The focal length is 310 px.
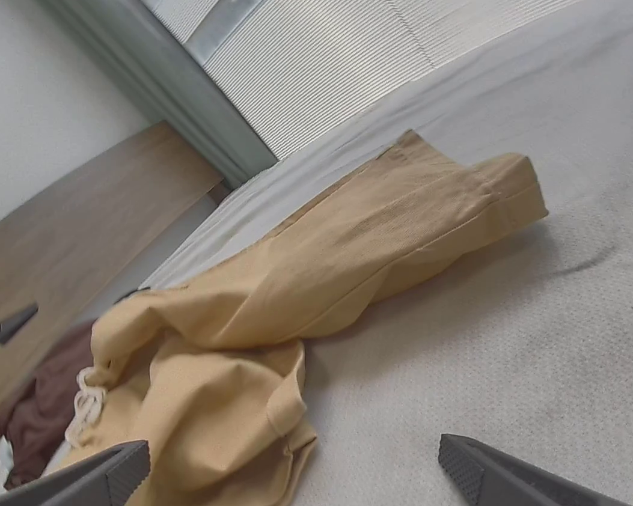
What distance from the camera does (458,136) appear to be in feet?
0.878

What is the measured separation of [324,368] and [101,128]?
1.452 meters

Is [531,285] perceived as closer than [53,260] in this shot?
Yes

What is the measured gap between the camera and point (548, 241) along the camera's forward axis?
0.115 metres

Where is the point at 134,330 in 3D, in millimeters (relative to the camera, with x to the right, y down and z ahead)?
(-140, 57, 212)

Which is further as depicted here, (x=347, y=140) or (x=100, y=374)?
(x=347, y=140)

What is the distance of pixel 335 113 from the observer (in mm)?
1182

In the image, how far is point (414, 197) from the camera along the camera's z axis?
0.446 ft

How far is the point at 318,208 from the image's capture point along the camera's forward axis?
323mm

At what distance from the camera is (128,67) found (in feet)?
3.657

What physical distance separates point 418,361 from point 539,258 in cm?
6.5

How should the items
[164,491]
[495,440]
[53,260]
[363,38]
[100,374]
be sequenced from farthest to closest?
[363,38] > [53,260] > [100,374] > [164,491] > [495,440]

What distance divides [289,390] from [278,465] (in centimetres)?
3.1

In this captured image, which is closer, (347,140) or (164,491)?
(164,491)

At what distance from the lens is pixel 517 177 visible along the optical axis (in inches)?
4.35

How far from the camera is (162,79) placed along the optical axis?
112.1 cm

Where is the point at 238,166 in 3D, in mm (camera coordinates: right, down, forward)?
(-336, -383, 1332)

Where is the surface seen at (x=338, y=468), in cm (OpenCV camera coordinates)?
(0.9, 7.6, 9.6)

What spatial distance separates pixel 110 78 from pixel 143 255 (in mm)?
919

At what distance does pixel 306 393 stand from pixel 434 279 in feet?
0.266

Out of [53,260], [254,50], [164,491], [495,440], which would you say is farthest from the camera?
[254,50]

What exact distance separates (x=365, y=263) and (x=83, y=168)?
1.216 metres

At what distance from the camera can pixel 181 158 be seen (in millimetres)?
1270
